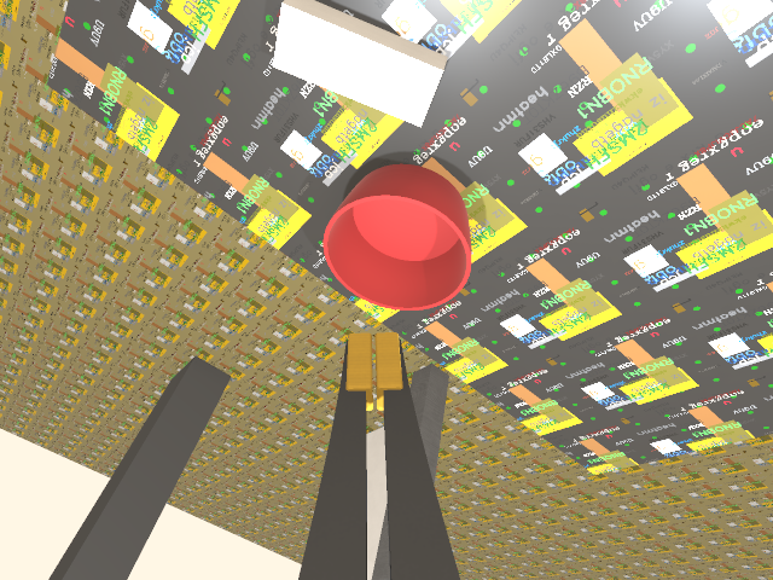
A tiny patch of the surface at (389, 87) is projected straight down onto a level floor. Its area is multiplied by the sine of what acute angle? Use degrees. 90
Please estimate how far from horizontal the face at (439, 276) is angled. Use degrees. 81
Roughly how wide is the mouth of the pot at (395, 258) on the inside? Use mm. 141
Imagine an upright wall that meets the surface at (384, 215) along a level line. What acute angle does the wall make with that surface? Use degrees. 90
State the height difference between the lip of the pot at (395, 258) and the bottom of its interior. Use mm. 68
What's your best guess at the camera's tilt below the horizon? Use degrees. 44
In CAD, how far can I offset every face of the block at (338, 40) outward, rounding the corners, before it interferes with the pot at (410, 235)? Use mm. 51
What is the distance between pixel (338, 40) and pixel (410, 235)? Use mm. 220
